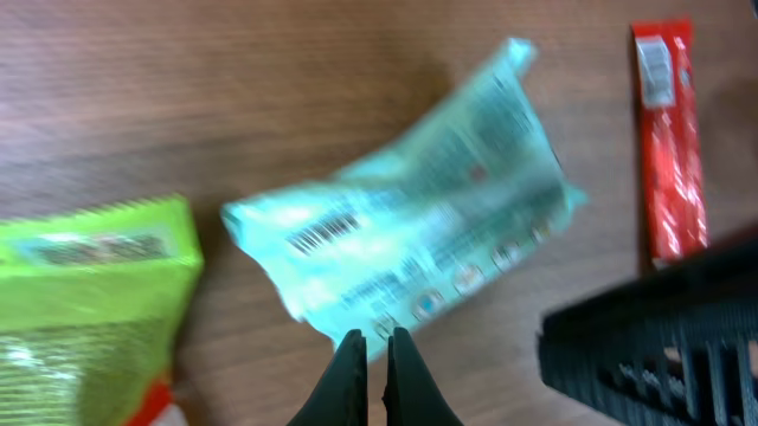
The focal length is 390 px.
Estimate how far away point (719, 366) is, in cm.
8.9
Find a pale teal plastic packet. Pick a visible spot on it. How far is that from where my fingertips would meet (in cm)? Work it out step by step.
Where the fingertips would meet: at (376, 350), depth ≈ 9.5 cm
Pale teal plastic packet: at (413, 225), depth ≈ 14.0 cm
Forward = object depth − fingertip depth = 14.0 − 9.5 = 4.5 cm
Right of the fingertips ≈ 1.3 cm
Down from the fingertips ≈ -3.0 cm
Total distance = √(forward² + right² + down²) = √(4.5² + 1.3² + (-3.0)²) = 5.6 cm
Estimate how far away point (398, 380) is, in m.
0.07
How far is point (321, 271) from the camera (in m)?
0.14
